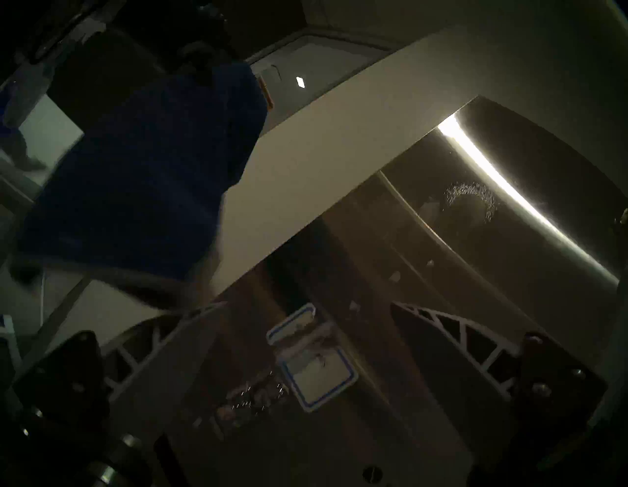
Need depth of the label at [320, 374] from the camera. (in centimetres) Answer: 21.0 centimetres
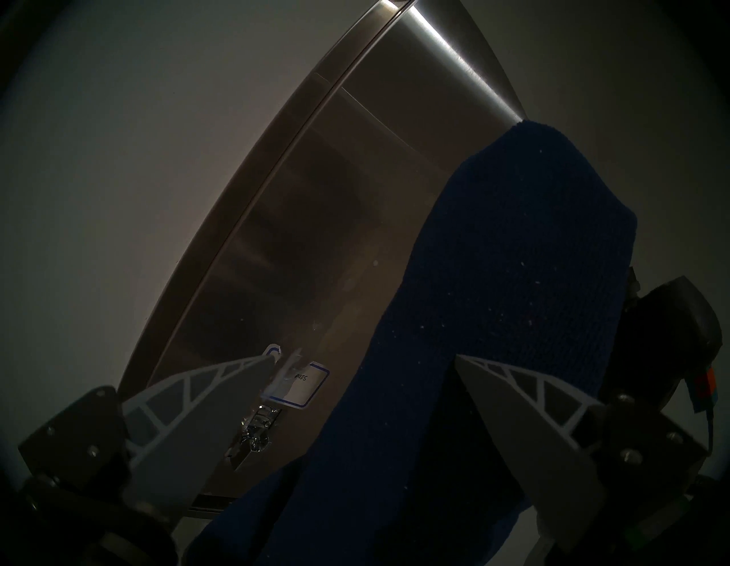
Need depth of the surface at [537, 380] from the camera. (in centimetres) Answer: 7.7 centimetres
